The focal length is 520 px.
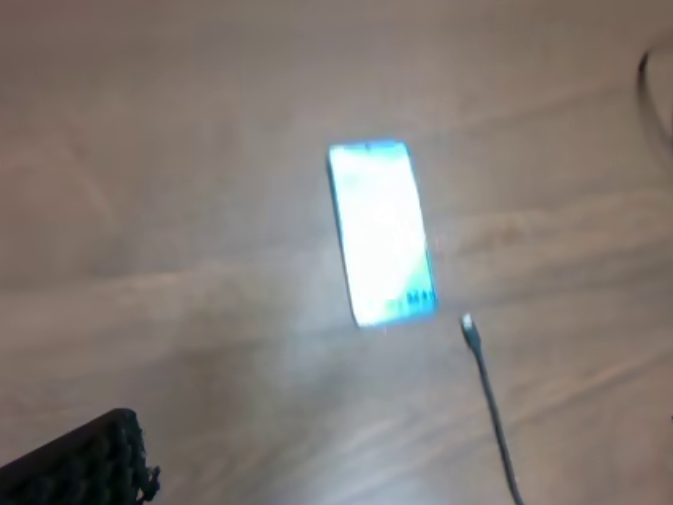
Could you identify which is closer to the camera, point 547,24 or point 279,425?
point 279,425

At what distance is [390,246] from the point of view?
45.9 centimetres

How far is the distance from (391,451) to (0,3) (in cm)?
50.1

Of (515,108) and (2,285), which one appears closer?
(2,285)

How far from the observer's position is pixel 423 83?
0.49 meters

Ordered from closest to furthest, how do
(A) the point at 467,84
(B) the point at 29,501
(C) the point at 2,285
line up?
(B) the point at 29,501 < (C) the point at 2,285 < (A) the point at 467,84

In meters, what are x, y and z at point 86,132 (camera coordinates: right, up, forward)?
(-0.207, 0.100, 0.454)

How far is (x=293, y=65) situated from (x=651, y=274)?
1.337 ft

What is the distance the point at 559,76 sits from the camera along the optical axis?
50.8 cm

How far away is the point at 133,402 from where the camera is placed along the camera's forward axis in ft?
1.41

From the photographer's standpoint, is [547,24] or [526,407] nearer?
[526,407]

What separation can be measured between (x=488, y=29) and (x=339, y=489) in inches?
18.04

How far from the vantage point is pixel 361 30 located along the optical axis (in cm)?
49.2

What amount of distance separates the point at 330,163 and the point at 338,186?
0.075 feet

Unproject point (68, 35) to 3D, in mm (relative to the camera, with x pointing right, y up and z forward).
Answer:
(-226, 185, 464)

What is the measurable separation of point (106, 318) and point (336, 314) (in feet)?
0.61

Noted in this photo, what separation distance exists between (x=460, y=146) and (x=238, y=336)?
0.879 feet

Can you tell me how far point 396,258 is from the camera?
45.9 centimetres

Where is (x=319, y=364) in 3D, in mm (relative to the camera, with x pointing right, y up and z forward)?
(-14, -96, 445)

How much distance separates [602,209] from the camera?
0.49 m

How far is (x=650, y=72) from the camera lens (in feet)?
1.71

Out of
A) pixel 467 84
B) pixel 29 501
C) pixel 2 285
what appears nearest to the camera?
pixel 29 501

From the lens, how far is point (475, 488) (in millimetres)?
442
